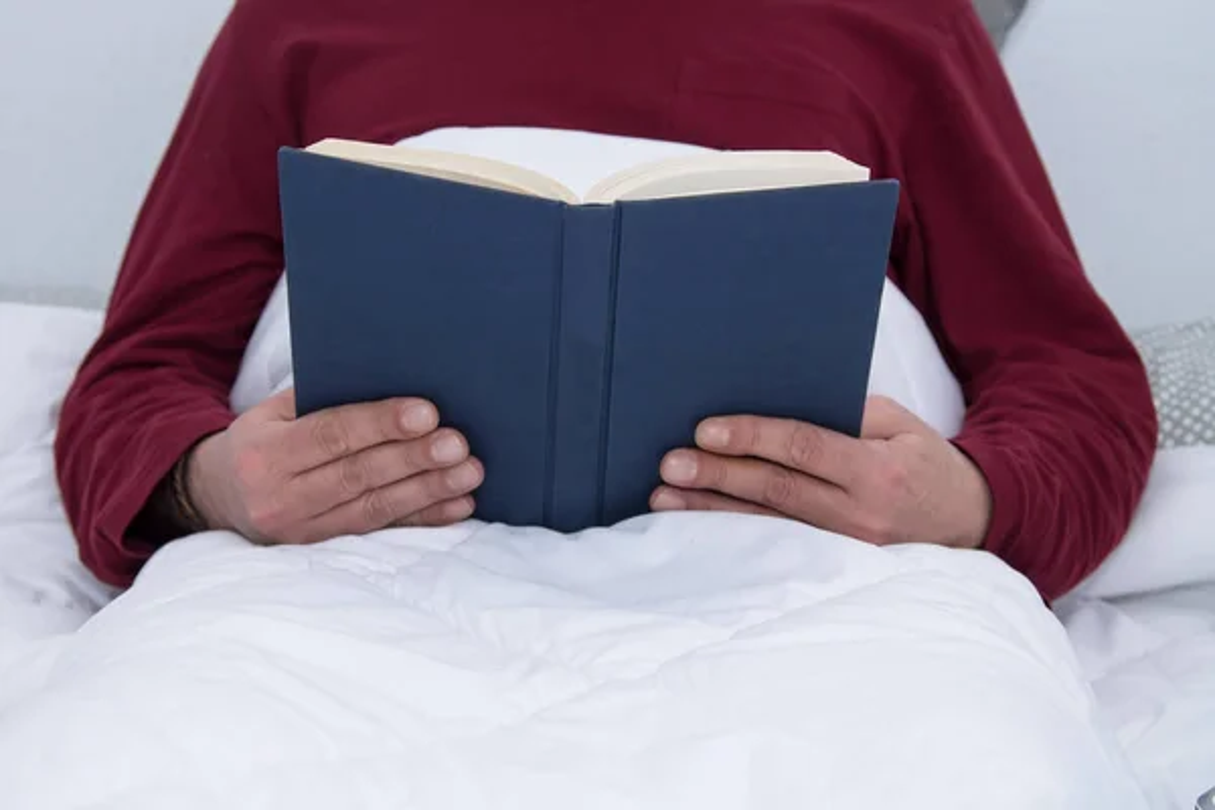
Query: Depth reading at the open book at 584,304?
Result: 39.1 inches
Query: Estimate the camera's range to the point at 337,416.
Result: 41.3 inches
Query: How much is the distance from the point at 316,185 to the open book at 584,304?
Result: 5.3 inches
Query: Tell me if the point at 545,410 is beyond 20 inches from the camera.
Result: yes
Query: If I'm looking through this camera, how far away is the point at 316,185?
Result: 39.1 inches
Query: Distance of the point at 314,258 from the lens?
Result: 39.9 inches
